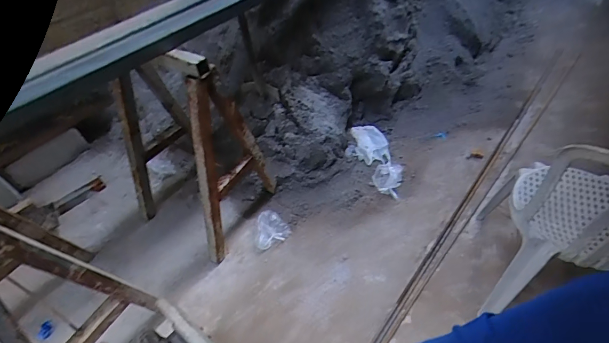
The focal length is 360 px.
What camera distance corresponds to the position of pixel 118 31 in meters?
1.187

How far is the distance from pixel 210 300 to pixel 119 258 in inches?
19.15

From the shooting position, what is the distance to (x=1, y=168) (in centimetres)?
180.8

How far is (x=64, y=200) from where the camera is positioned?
179.8 cm

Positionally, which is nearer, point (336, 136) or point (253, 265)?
point (253, 265)

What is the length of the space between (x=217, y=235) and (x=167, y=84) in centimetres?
106.2

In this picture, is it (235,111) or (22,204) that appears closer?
(235,111)

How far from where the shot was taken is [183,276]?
1525 millimetres

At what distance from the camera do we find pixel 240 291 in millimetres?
1472

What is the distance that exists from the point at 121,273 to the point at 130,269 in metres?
0.037

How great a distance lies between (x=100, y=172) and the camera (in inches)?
80.49

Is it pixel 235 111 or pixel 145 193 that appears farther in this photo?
pixel 145 193

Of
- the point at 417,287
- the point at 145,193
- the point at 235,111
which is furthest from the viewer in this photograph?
the point at 145,193

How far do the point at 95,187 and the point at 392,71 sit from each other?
5.612ft

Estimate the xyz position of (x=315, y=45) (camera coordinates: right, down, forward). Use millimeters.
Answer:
(58, -637, 1797)

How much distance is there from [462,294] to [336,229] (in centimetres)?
58.3

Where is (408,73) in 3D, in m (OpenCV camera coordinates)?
(0.589, -0.553, 2.009)

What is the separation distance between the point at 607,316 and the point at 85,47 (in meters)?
1.326

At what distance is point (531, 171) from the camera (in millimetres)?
1243

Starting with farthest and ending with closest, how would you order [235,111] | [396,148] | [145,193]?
[396,148], [145,193], [235,111]

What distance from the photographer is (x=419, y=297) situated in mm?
1407

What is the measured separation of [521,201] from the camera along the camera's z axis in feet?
3.833

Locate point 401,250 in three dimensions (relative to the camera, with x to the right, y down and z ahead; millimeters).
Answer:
(431, 351, 1575)
